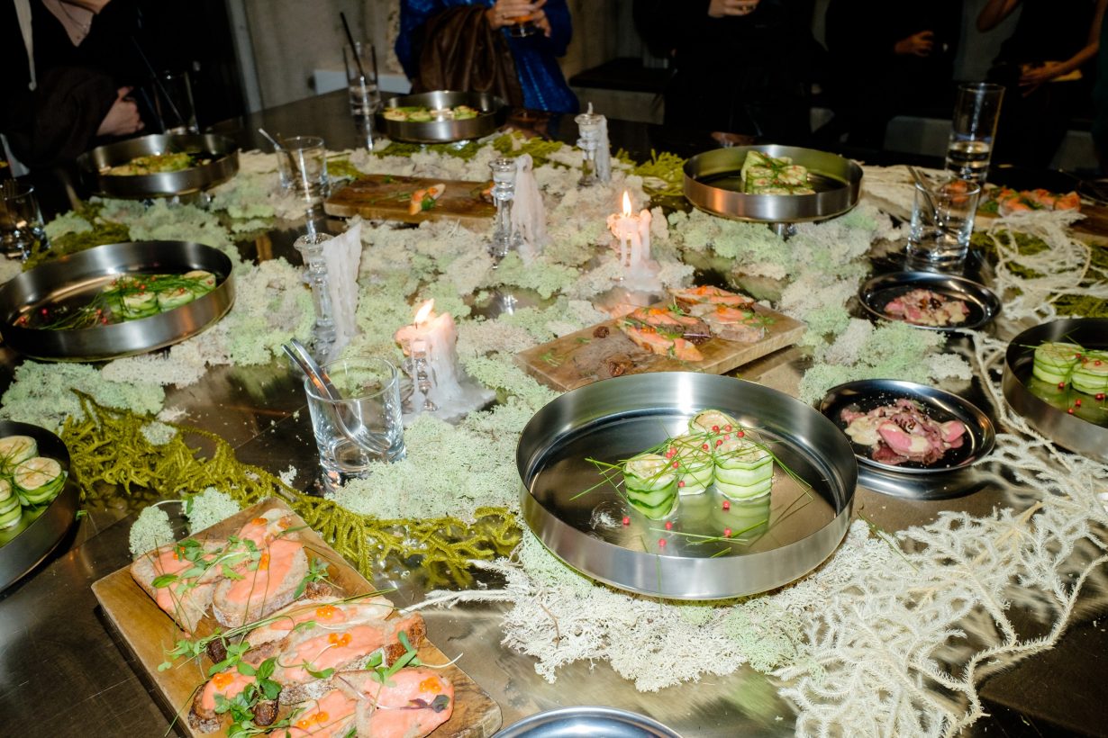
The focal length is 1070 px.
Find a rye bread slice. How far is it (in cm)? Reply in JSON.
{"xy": [259, 585], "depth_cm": 71.3}
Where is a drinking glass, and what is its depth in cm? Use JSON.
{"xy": [357, 418], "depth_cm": 88.0}
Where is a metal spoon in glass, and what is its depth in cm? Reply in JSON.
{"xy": [336, 396], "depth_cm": 85.7}
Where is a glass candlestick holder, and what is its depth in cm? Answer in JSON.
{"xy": [318, 289], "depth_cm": 105.1}
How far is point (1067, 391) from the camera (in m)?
0.906
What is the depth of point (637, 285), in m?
1.183
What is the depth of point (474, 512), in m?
0.817
